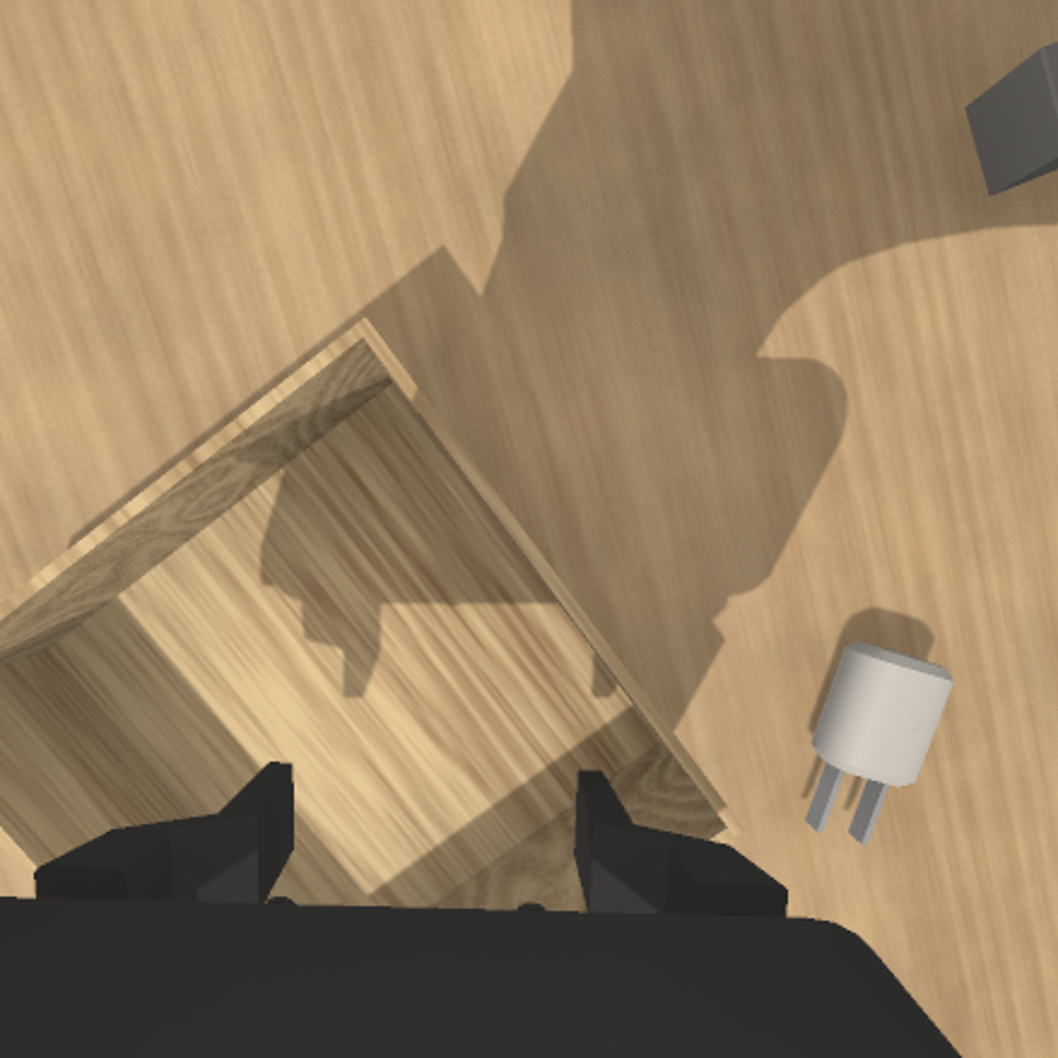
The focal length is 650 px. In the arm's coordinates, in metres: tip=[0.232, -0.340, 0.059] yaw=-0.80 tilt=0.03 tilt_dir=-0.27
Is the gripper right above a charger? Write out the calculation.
Charger: pixel (876, 729)
Where the gripper would land: (442, 740)
Error right in the picture ≈ 0.108 m
Error up in the picture ≈ 0.011 m
Picture right, in the arm's axes = (cos(yaw), sin(yaw)) = (cos(-0.80), sin(-0.80)) = (0.697, -0.717)
Picture up, in the arm's axes = (-sin(yaw), cos(yaw)) = (0.717, 0.697)
Move = error right × picture right + error up × picture up = 0.108 × (0.697, -0.717) + 0.011 × (0.717, 0.697) = (0.083, -0.070) m
Goal = tip + move = (0.232, -0.340) + (0.083, -0.070) = (0.315, -0.410) m
Length of the move = √(0.083² + (-0.070)²) = 0.109 m
Lined up (within 0.02 m)? 0.109 ≥ 0.02, so no
